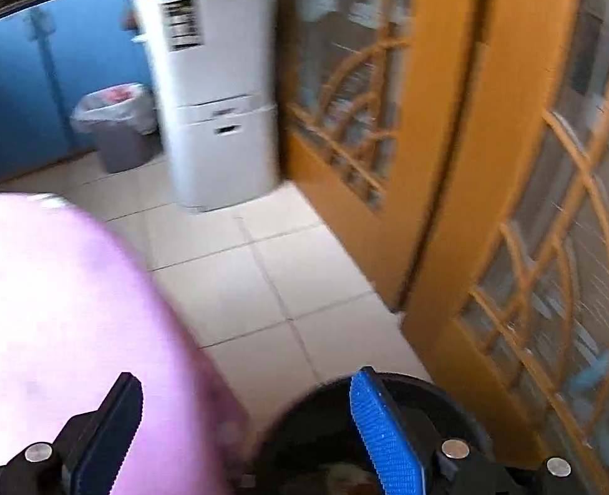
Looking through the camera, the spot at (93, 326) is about 7.9 in away.
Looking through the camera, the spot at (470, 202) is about 23.7 in away.
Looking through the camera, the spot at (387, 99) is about 29.3 in away.
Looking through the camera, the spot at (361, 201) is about 37.2 in away.
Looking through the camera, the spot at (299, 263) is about 42.2 in away.
